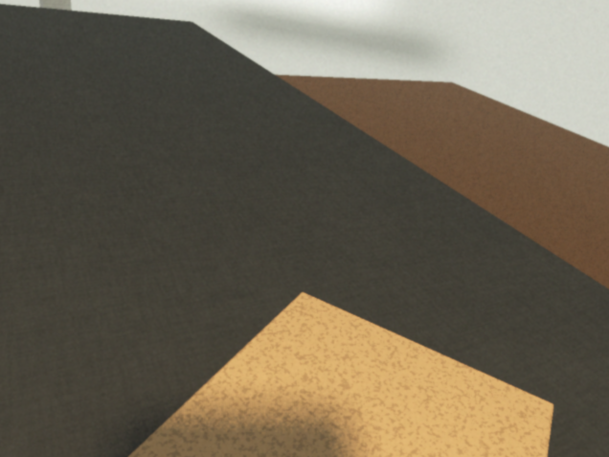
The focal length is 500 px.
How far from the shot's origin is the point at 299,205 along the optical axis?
1.199ft

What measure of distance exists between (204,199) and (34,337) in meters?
0.155

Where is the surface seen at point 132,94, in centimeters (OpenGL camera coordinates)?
(-18.1, 14.2, -54.0)

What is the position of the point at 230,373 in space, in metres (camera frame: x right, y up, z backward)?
(-0.024, -0.048, -0.167)

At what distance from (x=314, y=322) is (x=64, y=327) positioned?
0.376ft

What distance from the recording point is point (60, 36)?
0.726 m

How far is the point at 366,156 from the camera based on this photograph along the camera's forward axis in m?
0.477

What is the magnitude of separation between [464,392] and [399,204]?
232mm

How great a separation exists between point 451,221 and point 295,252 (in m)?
0.138

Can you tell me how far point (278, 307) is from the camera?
0.260m

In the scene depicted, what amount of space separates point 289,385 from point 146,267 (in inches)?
5.44

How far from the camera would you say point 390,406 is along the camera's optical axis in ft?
0.535

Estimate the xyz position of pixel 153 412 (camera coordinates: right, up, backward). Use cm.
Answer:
(-5.7, -7.0, -19.4)

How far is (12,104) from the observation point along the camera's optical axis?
1.513 feet

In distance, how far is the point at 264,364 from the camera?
17.3cm

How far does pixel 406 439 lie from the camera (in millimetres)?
153

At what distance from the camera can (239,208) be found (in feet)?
1.144
